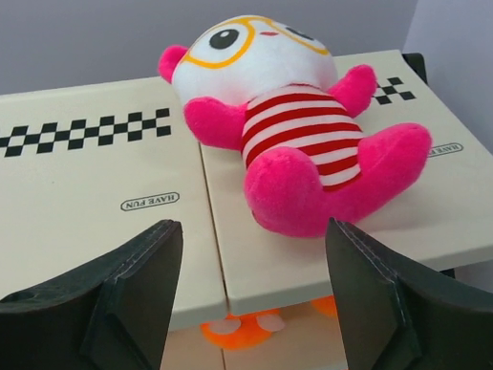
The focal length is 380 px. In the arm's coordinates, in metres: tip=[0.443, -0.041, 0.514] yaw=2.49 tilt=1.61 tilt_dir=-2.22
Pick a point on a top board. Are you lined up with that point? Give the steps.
Top board: pixel (65, 195)
Going straight down, the gripper lands at: (253, 312)
Offset right in the image ≈ -0.138 m
Offset up in the image ≈ 0.087 m
Image right, in the arm's axes = (cos(yaw), sin(yaw)) = (cos(2.49), sin(2.49)) = (-0.795, 0.606)
Image up, in the arm's axes = (-sin(yaw), cos(yaw)) = (-0.606, -0.795)
Move = offset right × image right + offset up × image up = -0.138 × (-0.795, 0.606) + 0.087 × (-0.606, -0.795) = (0.057, -0.153) m
Target = tip + move = (0.443, -0.041) + (0.057, -0.153) = (0.500, -0.194) m
Distance to move = √(0.057² + (-0.153)²) = 0.163 m
Lined up (within 0.02 m)? 0.163 ≥ 0.02, so no
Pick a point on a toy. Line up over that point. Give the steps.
Toy: pixel (294, 138)
Going straight down, the gripper lands at: (253, 312)
Offset right in the image ≈ 0.026 m
Offset up in the image ≈ 0.074 m
Image right, in the arm's axes = (cos(yaw), sin(yaw)) = (cos(2.49), sin(2.49)) = (-0.795, 0.606)
Image up, in the arm's axes = (-sin(yaw), cos(yaw)) = (-0.606, -0.795)
Move = offset right × image right + offset up × image up = 0.026 × (-0.795, 0.606) + 0.074 × (-0.606, -0.795) = (-0.066, -0.043) m
Target = tip + move = (0.443, -0.041) + (-0.066, -0.043) = (0.377, -0.084) m
Distance to move = √((-0.066)² + (-0.043)²) = 0.079 m
Lined up to begin with (within 0.02 m)? 0.079 ≥ 0.02, so no
